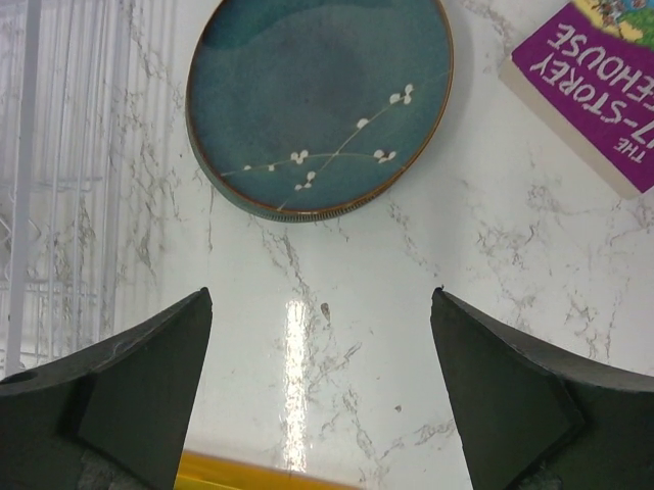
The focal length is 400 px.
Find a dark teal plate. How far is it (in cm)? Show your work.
Position in the image: (322, 102)
Edge pixels: (186, 111), (444, 111)
Apparent size = 444 − 186 = 258 px
Physical size ≈ 20.7 cm
Depth = focal length × physical size / apparent size = 400 × 20.7 / 258 = 32.1 cm
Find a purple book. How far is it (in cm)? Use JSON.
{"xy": [603, 83], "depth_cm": 26.4}
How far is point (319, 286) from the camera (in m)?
0.336
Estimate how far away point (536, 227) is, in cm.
29.4
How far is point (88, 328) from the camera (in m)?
0.397
